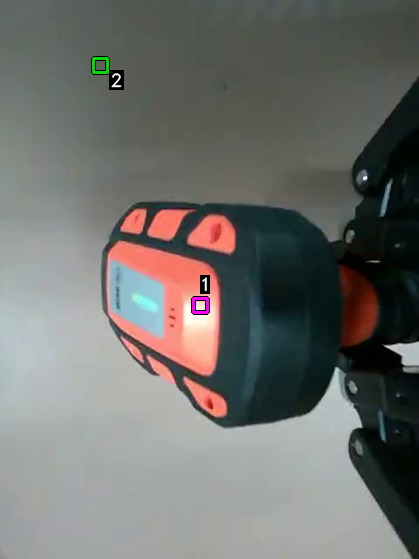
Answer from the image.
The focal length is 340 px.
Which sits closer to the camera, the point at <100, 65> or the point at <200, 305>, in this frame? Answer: the point at <200, 305>
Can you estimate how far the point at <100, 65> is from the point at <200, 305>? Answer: around 30.1 cm
